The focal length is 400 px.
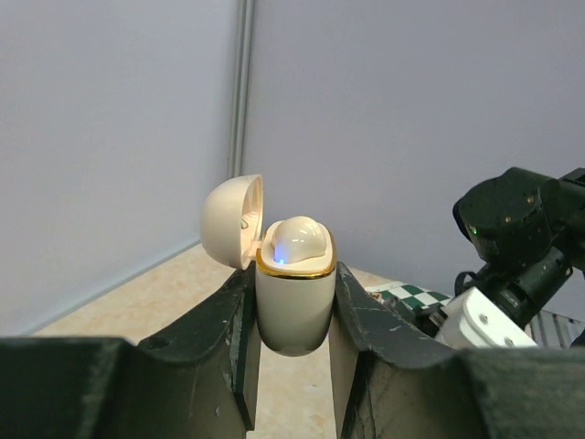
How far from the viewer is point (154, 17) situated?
2.244 feet

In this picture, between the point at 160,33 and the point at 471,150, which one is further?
the point at 471,150

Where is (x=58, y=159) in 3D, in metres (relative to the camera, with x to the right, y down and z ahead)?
(-0.352, -0.090, 0.590)

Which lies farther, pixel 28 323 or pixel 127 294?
pixel 127 294

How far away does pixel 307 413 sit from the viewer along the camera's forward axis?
50.8 centimetres

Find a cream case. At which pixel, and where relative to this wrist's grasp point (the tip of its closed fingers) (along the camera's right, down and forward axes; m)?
(294, 311), offset (0.000, 0.005, -0.046)

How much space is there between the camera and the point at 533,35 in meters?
0.68

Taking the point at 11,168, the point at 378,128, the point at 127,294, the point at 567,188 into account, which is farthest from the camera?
the point at 378,128

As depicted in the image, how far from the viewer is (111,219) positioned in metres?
0.71

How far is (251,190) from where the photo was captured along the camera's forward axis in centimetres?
12.4

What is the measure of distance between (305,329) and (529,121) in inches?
30.89

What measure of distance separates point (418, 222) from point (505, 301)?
1.870ft

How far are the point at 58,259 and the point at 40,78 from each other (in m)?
0.28

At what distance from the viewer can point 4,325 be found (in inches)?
22.59

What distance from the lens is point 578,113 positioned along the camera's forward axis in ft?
2.26

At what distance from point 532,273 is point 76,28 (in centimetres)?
64.4

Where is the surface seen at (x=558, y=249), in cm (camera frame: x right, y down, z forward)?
(21.8, 2.4, 32.0)

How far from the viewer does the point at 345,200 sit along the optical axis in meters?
0.93
